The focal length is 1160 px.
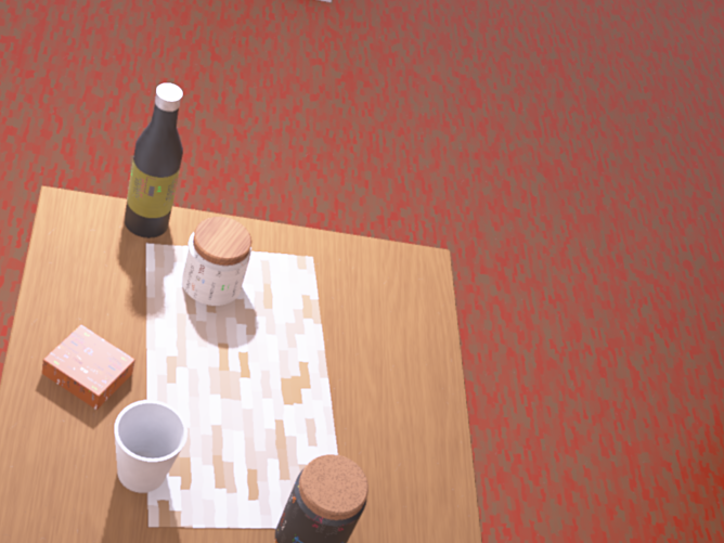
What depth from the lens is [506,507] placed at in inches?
86.23

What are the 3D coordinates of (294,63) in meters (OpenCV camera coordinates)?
(-0.169, -0.518, 2.897)

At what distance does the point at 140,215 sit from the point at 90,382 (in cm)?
26.8

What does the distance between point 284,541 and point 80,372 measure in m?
0.31

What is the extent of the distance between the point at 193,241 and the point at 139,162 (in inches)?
4.78

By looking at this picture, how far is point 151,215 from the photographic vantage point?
151.9cm

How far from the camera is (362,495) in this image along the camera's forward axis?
1.22 m

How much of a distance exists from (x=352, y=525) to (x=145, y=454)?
10.47 inches

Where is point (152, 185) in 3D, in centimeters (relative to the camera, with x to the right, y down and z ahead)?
(-26.6, -10.9, 147.9)

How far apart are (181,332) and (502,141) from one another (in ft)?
5.28

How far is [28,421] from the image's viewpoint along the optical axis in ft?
4.35

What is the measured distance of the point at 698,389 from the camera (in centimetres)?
252.4

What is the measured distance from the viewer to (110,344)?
4.555 feet

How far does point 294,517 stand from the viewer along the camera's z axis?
1232 millimetres

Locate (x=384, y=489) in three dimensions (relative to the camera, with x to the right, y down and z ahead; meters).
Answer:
(0.027, 0.262, 1.389)

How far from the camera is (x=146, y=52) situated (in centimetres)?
277.9

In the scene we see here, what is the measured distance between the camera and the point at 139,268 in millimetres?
1515
